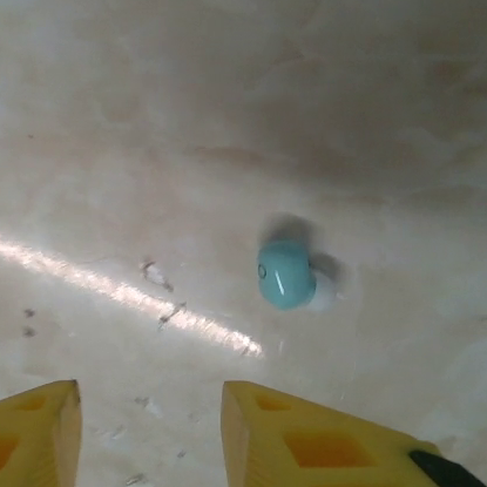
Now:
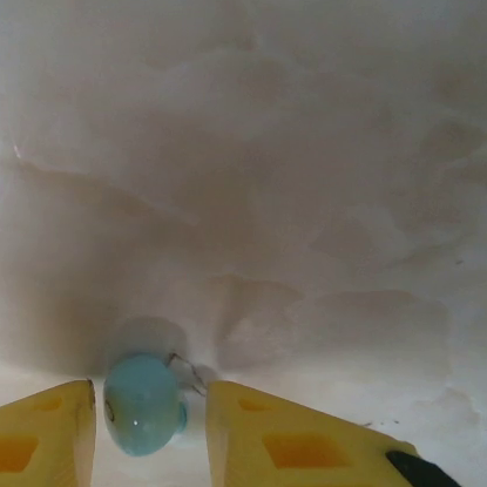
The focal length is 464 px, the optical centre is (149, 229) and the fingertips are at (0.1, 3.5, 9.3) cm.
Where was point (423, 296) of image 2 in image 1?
[481, 186]
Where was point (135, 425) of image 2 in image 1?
[280, 287]
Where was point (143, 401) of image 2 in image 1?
[284, 273]
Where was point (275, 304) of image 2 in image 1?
[368, 210]
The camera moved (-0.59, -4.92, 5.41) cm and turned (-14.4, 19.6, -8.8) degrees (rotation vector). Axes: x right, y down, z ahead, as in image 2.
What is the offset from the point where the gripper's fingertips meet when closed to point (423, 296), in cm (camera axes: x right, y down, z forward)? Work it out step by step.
Same point in image 1: (481, 186)
Lens distortion: small
Corrected for the turn = (481, 186) rotated by (14.4, -19.6, 8.8) degrees = (300, 115)
Disparity in y = 115 - 296 = -181 px
Pixels from centre = 115 - 229 = -114 px
Depth = (focal length × move down - pixels from centre × move ahead) / disparity = (464 × (-4.92) - (-114) × 5.41) / (-181) = (-2282.88 - (-616.74)) / (-181) = -1666.14 / (-181) = 9.2 cm
Right of the camera = (x - centre x) × depth / focal length = (423 - 149) × 9.2 / 464 = 5.4 cm
Down from the camera = (y - centre y) × depth / focal length = (296 - 229) × 9.2 / 464 = 1.3 cm
Offset = (right, down, depth) - fingertips = (5.4, 1.3, 9.2) - (0.1, 3.5, 9.3) = (5.3, -2.2, -0.1) cm
Would the fingertips close on that exact spot? no
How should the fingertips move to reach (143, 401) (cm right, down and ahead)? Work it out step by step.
Same point in image 1: (284, 273)
Lens distortion: small
Corrected for the turn = (284, 273) rotated by (14.4, -19.6, 8.8) degrees = (123, 163)
Disparity in y = 163 - 401 = -238 px
Pixels from centre = 163 - 229 = -66 px
Depth = (focal length × move down - pixels from centre × move ahead) / disparity = (464 × (-4.92) - (-66) × 5.41) / (-238) = (-2282.88 - (-357.06)) / (-238) = -1925.82 / (-238) = 8.1 cm
Right of the camera = (x - centre x) × depth / focal length = (143 - 149) × 8.1 / 464 = -0.1 cm
Down from the camera = (y - centre y) × depth / focal length = (401 - 229) × 8.1 / 464 = 3.0 cm
Offset = (right, down, depth) - fingertips = (-0.1, 3.0, 8.1) - (0.1, 3.5, 9.3) = (-0.2, -0.5, -1.2) cm
Would the fingertips close on that exact spot? maybe
